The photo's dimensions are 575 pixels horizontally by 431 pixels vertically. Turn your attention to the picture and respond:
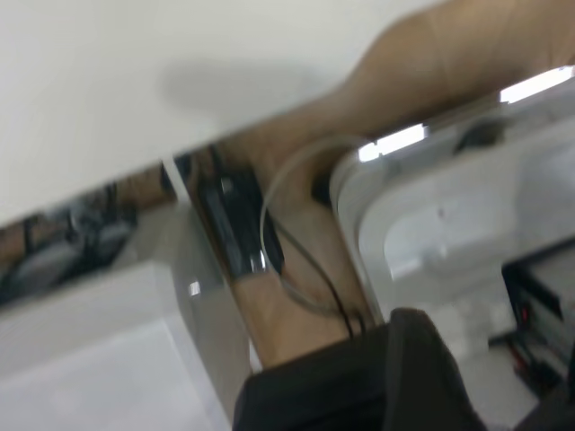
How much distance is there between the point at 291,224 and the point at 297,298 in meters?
0.074

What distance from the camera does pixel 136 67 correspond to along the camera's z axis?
0.351 metres

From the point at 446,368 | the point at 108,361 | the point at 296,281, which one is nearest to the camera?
the point at 446,368

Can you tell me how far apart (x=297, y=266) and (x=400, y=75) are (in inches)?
6.54

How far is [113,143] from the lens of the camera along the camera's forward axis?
36.5cm

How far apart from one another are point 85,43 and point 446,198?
0.857ft

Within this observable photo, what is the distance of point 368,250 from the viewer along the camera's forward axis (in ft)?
1.321

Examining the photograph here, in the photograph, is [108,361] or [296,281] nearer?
[108,361]

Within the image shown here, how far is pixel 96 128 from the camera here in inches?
14.22

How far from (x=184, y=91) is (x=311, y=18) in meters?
0.093

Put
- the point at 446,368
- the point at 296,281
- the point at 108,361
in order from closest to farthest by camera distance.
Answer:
the point at 446,368
the point at 108,361
the point at 296,281

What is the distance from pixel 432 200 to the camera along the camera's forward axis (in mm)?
394

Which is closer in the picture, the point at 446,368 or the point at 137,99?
the point at 446,368

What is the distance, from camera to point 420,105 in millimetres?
404

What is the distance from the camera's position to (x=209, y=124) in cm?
36.6

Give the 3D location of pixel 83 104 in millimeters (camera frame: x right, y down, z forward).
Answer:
(-135, -75, 355)

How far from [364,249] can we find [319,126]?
0.314 feet

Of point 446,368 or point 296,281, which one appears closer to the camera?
point 446,368

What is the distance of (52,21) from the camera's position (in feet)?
1.108

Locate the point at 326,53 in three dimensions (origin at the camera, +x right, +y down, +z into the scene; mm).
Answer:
(21, -110, 358)

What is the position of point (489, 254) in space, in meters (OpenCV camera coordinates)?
(0.148, 0.025, 0.418)

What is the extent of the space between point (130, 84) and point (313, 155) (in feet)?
0.444

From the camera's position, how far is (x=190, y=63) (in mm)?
353
